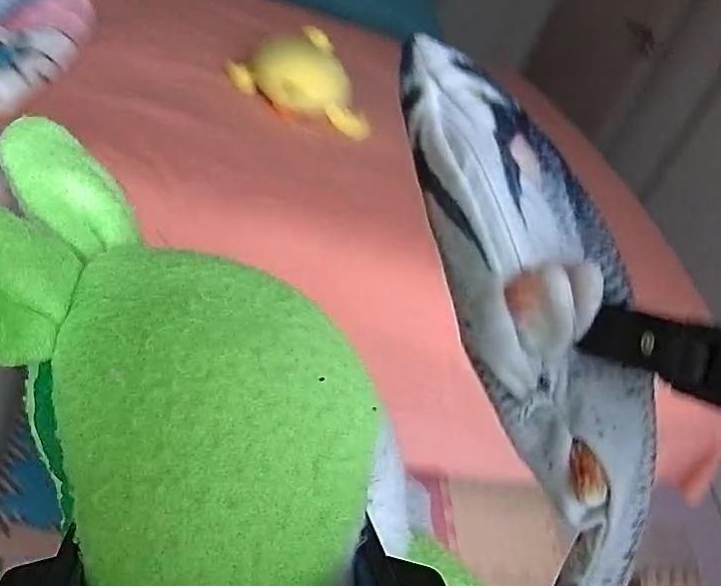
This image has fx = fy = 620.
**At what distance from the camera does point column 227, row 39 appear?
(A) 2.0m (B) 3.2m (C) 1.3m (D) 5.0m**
C

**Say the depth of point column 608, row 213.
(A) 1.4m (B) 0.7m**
A

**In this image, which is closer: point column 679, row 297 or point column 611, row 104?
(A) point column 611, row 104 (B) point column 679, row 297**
B

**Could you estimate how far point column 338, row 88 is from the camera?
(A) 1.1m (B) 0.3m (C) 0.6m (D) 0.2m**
A

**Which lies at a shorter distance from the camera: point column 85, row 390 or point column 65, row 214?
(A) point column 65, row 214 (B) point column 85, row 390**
B

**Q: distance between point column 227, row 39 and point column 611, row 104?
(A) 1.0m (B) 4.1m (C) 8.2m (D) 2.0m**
D

